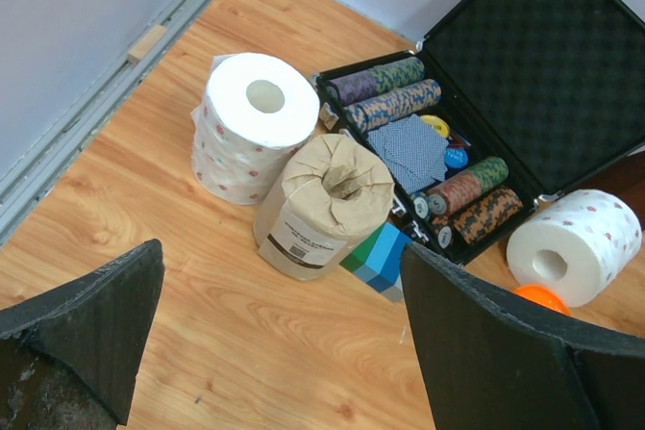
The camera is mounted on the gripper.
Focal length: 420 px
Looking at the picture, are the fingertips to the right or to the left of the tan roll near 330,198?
left
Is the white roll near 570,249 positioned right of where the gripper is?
yes
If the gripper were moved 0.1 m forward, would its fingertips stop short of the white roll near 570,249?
yes
